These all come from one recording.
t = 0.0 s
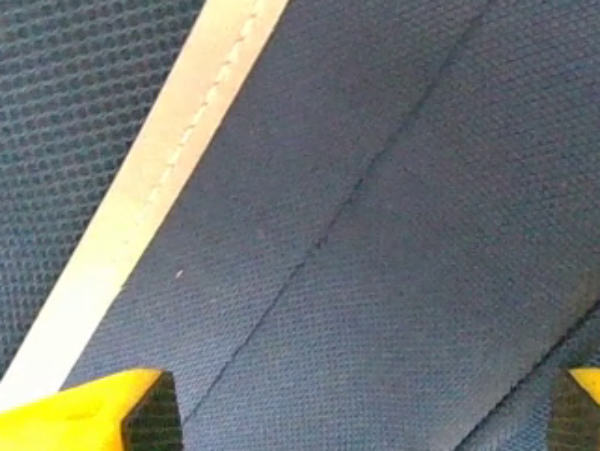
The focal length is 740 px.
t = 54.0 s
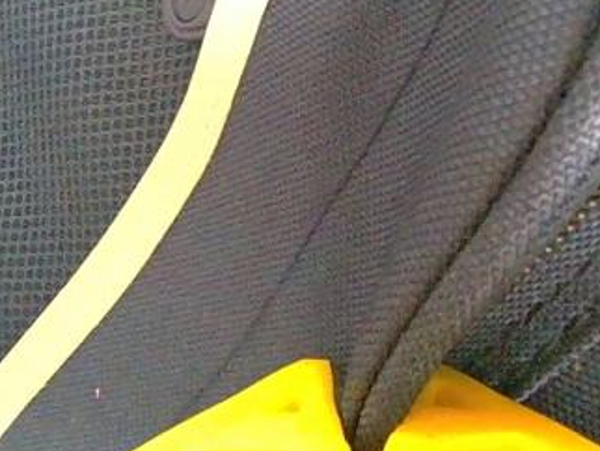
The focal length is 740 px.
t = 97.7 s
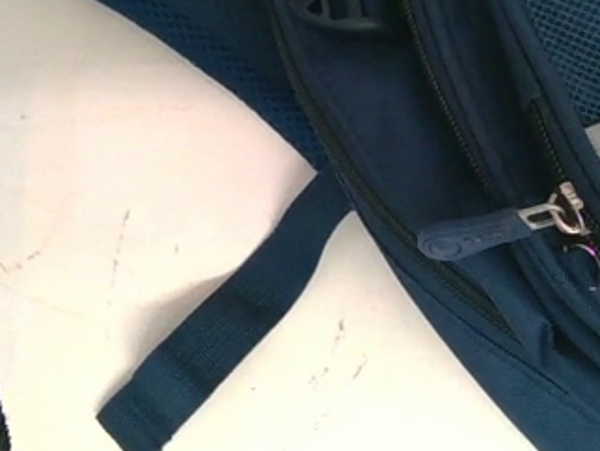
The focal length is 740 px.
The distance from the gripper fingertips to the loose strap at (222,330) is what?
174 millimeters
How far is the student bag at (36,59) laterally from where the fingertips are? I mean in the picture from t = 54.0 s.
Left by 55 millimeters
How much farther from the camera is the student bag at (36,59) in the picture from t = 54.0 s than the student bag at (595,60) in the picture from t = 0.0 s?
35 millimeters
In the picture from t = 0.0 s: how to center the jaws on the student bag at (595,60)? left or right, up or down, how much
Right by 27 millimeters / up by 42 millimeters
